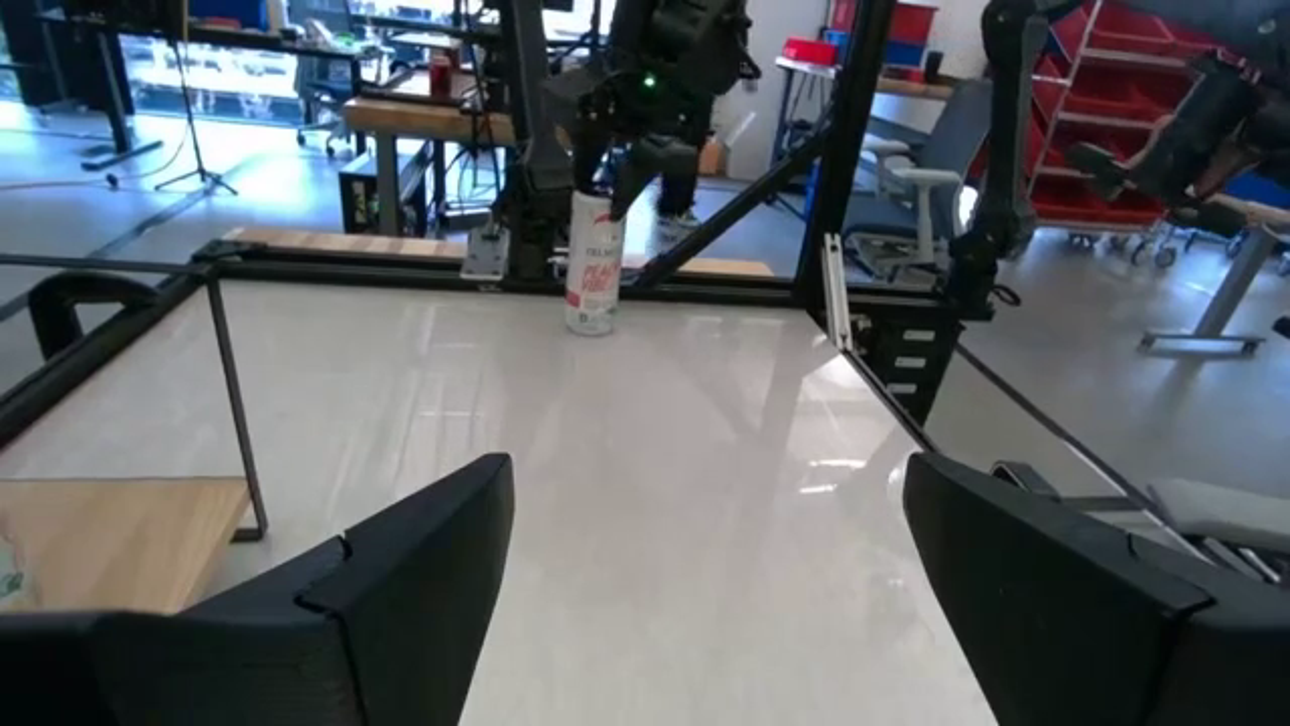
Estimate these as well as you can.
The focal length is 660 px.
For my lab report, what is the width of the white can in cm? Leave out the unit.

5.5

